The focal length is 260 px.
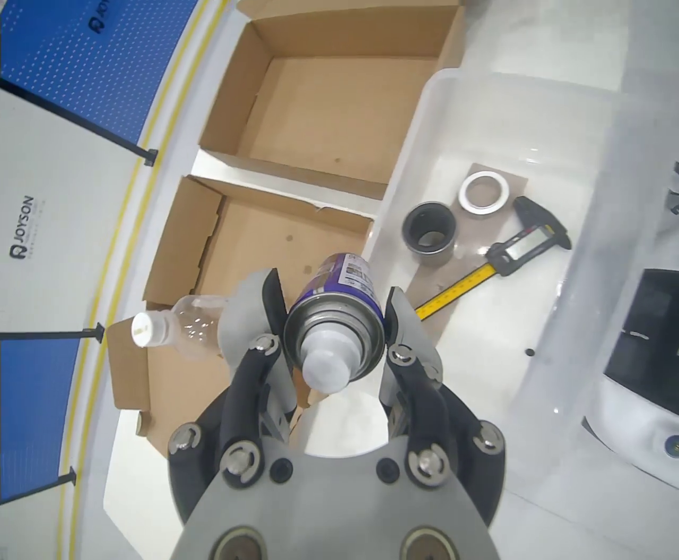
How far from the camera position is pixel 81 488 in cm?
202.8

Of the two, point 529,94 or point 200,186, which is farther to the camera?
point 200,186

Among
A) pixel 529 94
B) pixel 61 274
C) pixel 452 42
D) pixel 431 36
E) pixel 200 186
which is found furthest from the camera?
pixel 61 274

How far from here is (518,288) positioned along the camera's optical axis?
263 mm

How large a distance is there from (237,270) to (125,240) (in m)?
2.182

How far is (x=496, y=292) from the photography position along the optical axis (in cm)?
27.1

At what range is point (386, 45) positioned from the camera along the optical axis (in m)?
0.321

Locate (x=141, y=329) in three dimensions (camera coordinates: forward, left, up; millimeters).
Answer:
(205, 161, -32)

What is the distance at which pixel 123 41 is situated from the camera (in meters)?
1.514

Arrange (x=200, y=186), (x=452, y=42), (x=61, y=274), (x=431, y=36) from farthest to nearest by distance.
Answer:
(x=61, y=274) > (x=200, y=186) > (x=431, y=36) > (x=452, y=42)

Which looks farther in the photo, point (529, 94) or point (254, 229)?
point (254, 229)

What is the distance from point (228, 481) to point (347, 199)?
0.338 meters

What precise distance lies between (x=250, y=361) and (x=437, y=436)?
2.51 inches

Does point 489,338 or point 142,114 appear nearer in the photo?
point 489,338

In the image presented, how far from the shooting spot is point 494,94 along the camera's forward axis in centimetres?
21.8

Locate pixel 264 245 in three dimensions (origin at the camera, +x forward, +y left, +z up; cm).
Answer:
(39.0, 10.8, 7.1)

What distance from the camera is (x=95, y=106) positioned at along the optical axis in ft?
5.048

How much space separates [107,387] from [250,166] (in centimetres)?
245.6

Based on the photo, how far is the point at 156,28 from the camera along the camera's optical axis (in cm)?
163.9

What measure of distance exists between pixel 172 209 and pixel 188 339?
0.244 metres

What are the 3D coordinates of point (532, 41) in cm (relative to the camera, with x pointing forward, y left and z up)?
(27.2, -23.9, 30.3)

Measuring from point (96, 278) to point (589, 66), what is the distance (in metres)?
2.790

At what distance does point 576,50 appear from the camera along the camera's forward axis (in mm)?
252
